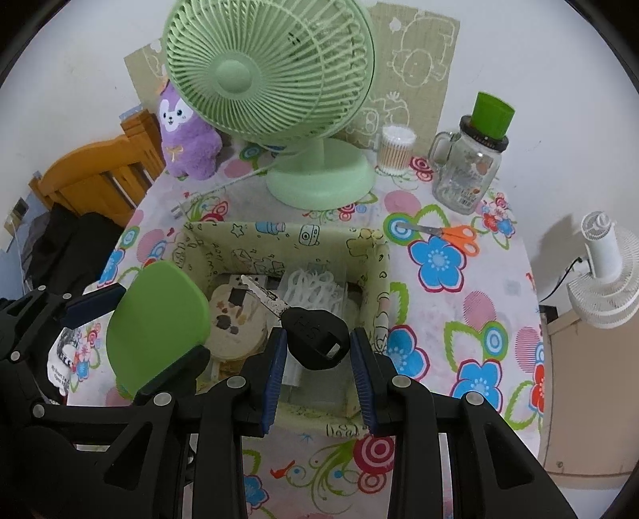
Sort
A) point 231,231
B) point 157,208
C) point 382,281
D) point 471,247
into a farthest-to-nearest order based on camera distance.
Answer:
point 157,208 → point 471,247 → point 231,231 → point 382,281

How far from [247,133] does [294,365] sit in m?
0.226

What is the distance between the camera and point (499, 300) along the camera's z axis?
0.847 ft

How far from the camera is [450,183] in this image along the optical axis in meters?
0.297

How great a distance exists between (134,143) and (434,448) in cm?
63.9

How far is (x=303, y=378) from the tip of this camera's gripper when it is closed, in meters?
0.120

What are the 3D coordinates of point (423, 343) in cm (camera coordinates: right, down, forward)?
(11.5, 7.6, 24.4)

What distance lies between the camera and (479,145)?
22.6 cm

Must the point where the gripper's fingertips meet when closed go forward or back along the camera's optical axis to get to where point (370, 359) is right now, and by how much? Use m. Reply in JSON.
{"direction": "back", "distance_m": 0.038}

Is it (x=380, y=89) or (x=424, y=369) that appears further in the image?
(x=380, y=89)

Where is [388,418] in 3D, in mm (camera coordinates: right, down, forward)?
(22, 45, 64)

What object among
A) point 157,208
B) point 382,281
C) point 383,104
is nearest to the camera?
point 382,281

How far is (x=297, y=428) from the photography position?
130 mm

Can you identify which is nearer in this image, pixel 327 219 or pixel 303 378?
pixel 303 378

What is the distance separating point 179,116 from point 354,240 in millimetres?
361

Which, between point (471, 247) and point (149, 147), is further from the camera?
point (149, 147)

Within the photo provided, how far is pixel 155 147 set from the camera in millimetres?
394

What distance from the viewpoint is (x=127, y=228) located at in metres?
0.358

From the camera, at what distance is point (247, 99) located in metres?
0.167

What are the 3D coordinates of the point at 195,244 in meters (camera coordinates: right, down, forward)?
(-0.124, -0.029, 0.226)

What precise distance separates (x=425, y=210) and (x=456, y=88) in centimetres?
22.5

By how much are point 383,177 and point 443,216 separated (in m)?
0.115

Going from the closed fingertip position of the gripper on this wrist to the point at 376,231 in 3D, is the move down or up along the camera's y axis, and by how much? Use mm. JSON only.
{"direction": "up", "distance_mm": 70}

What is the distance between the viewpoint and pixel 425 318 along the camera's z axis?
0.844ft

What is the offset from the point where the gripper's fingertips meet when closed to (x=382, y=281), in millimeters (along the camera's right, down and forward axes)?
(47, -31, 49)

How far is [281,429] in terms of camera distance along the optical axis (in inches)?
8.25

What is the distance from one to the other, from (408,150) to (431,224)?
0.121m
